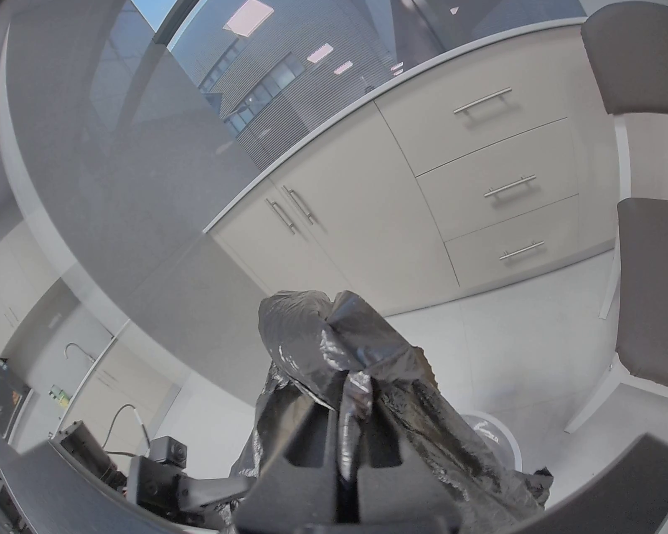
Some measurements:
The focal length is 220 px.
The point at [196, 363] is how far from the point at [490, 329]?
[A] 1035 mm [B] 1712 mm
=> [A] 1035 mm
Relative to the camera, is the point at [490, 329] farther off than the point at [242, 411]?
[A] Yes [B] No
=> [B] No
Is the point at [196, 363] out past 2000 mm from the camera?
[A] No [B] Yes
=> [A] No
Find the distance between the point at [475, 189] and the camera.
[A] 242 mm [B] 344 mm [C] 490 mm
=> [C] 490 mm
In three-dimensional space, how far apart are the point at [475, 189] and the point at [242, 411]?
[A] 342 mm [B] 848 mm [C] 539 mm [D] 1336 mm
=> [D] 1336 mm
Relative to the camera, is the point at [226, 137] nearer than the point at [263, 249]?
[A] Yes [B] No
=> [B] No
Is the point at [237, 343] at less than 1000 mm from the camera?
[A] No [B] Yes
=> [B] Yes
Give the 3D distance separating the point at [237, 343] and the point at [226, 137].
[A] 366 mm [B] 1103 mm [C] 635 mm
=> [B] 1103 mm
